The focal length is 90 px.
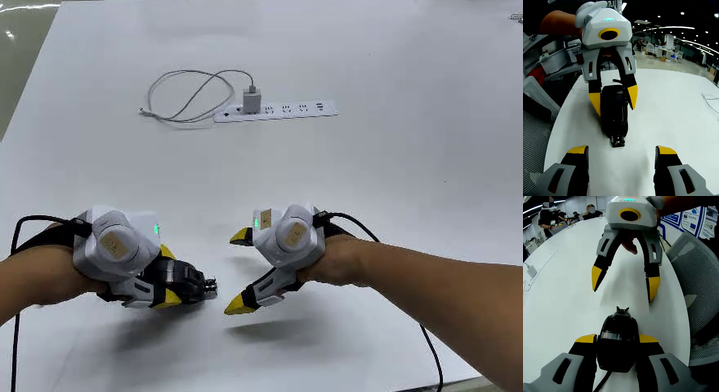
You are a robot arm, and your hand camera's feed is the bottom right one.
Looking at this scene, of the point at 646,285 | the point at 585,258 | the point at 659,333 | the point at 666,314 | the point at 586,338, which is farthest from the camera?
the point at 585,258

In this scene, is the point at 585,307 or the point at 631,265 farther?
the point at 631,265

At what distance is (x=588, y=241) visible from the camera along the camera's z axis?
38.4 cm

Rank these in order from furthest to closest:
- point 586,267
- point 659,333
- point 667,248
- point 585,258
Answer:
point 667,248, point 585,258, point 586,267, point 659,333

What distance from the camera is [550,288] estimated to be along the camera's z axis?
0.704 feet

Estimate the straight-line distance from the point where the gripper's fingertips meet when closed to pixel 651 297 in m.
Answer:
0.085

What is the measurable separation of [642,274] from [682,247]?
0.225 metres

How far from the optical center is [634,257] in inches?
11.31

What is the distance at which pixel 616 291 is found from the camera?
0.690 feet

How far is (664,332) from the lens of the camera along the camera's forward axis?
0.159 metres

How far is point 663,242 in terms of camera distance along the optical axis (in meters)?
2.093

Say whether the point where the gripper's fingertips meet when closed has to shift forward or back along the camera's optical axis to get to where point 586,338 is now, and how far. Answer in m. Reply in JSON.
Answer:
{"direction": "back", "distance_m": 0.025}

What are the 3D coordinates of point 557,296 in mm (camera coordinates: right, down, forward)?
(-180, 6, 199)

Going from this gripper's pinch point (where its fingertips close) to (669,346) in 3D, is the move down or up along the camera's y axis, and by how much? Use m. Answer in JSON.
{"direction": "down", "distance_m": 0.054}

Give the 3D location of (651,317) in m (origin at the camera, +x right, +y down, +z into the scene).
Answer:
(0.069, 0.051, 0.179)

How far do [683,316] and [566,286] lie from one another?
0.335 metres

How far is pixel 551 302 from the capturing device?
188 millimetres

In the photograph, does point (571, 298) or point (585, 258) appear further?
point (585, 258)

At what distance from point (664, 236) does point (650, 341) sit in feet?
10.806

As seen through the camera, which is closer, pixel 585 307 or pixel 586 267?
pixel 585 307

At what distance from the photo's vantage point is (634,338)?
0.280 ft

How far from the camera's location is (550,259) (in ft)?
1.039

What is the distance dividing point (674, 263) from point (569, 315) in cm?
40.2

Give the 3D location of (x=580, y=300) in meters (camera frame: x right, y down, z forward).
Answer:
(-0.098, 0.015, 0.195)

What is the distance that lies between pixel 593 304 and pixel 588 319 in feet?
0.120

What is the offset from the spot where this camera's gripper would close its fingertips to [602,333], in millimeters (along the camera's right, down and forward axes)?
(-21, -18, -28)

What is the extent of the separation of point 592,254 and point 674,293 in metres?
0.316
